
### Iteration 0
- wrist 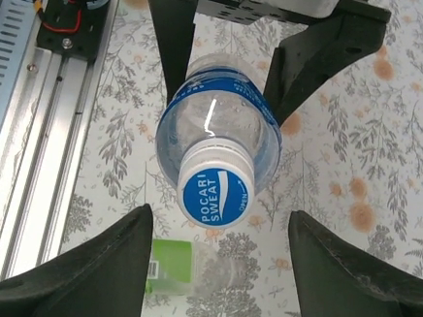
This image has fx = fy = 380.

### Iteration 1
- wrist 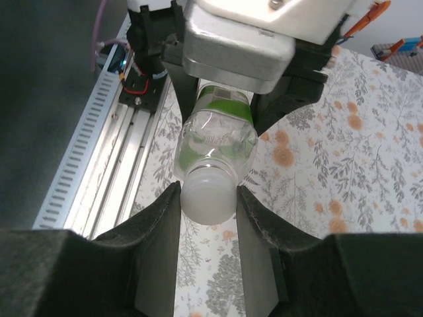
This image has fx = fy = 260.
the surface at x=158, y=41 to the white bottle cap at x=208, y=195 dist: 33.9cm
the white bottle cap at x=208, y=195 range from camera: 14.0cm
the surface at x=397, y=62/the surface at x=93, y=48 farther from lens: the surface at x=397, y=62
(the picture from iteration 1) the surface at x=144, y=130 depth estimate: 47.6cm
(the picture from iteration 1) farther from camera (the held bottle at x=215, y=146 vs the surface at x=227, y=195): the held bottle at x=215, y=146
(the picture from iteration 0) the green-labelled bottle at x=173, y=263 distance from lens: 37.9cm
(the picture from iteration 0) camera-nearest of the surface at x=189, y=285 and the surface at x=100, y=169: the surface at x=189, y=285
